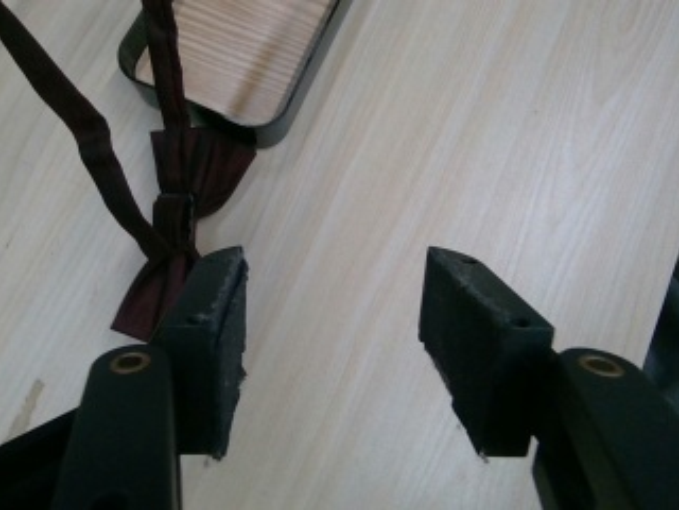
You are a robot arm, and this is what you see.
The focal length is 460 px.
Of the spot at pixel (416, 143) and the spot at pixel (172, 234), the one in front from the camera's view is the spot at pixel (172, 234).
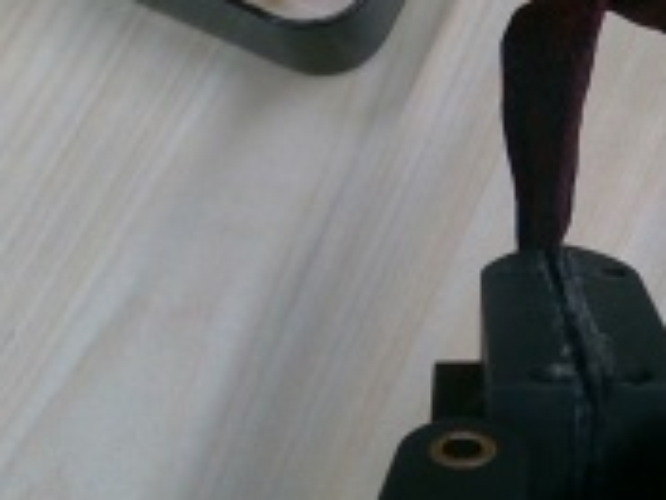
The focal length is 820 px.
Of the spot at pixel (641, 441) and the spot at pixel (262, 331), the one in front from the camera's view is the spot at pixel (641, 441).
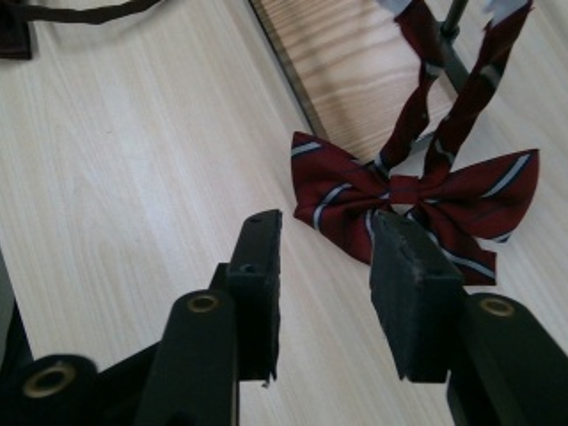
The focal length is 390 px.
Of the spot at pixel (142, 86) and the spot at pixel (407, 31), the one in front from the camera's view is the spot at pixel (407, 31).
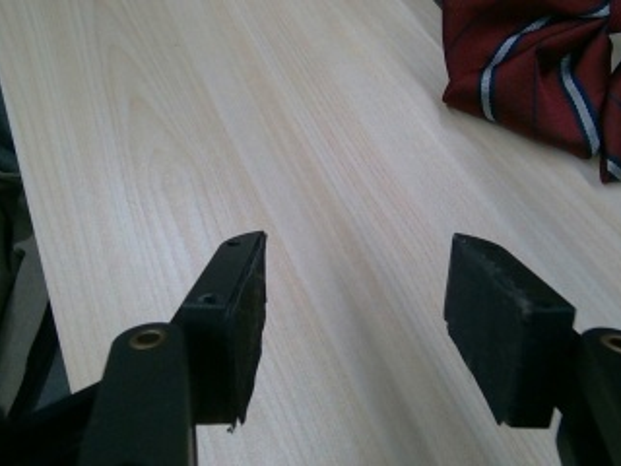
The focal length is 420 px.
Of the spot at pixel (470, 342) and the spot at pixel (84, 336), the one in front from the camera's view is the spot at pixel (470, 342).
